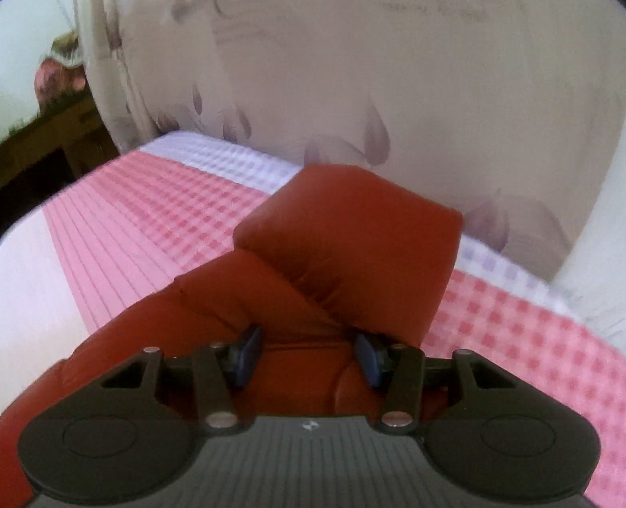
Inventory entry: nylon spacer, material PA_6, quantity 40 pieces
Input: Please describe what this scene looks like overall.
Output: A puffy, rust-red padded item is at the gripper's jaws, above a surface covered in pink, white and pale checked and striped fabric. Behind it hangs a pale cloth with a faded leaf or petal pattern. A wooden piece of furniture with something reddish on top is blurry at the upper left.
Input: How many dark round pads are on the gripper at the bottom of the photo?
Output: Two
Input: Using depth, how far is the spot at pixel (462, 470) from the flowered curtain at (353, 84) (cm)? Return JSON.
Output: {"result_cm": 32.5}
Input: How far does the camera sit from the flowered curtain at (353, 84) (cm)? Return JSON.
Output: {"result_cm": 27.9}
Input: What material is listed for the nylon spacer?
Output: The listed material is PA_6.
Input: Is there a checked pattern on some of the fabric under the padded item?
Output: Yes, there is.
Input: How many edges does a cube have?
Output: Twelve edges
